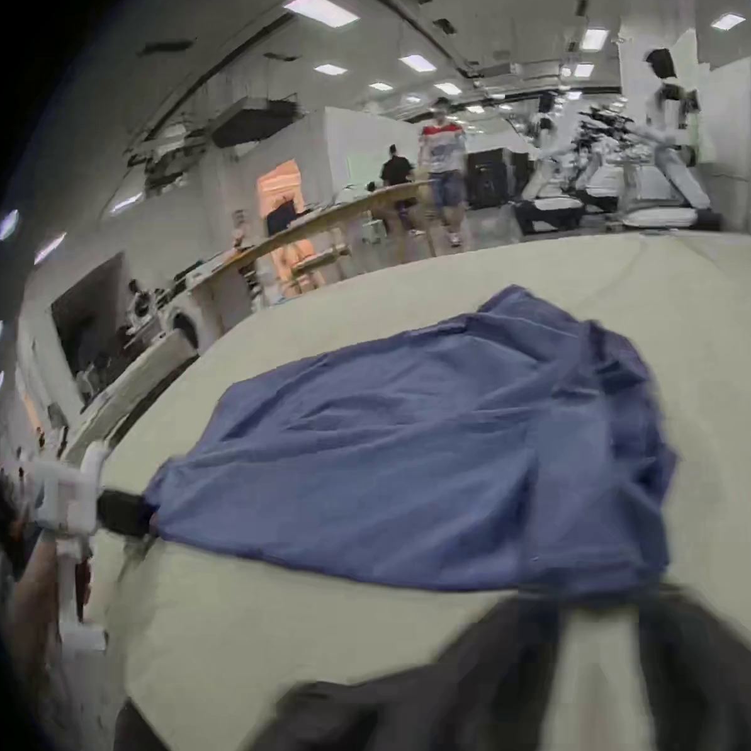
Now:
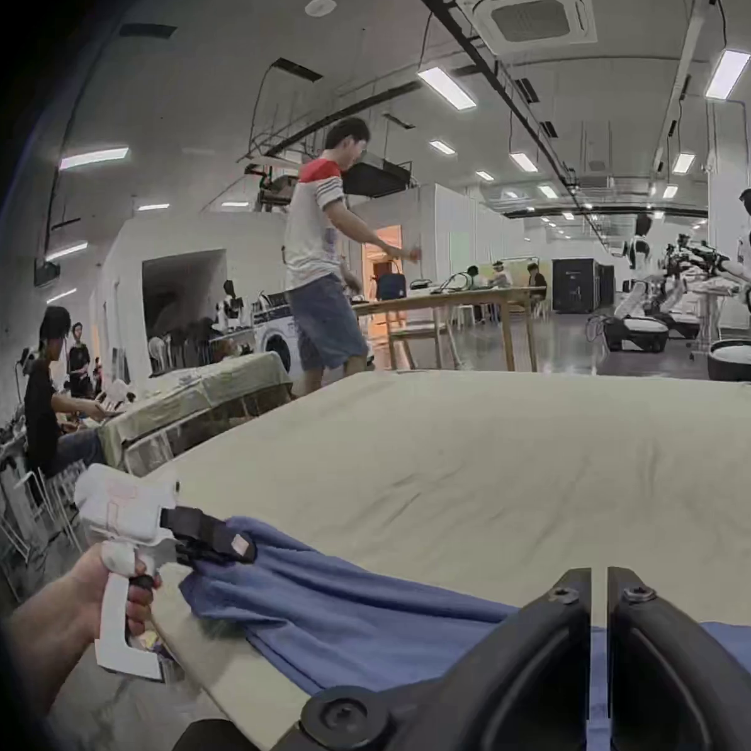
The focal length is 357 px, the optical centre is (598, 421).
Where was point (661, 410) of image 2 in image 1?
[518, 269]
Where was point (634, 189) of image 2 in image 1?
[544, 73]
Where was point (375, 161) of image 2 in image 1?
[258, 103]
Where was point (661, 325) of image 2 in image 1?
[575, 201]
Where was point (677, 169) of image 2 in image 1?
[588, 46]
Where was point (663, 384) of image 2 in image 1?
[537, 246]
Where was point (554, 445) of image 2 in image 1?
[382, 327]
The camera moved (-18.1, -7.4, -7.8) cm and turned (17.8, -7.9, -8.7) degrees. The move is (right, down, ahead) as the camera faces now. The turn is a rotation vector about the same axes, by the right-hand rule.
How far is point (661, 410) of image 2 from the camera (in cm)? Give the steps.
Match in image 1: (518, 269)
Lens distortion: too large to triangulate
Depth by eye ≈ 83.2 cm
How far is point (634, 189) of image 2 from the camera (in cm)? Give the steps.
Match in image 1: (544, 73)
Lens distortion: too large to triangulate
Depth by eye ≈ 736.5 cm
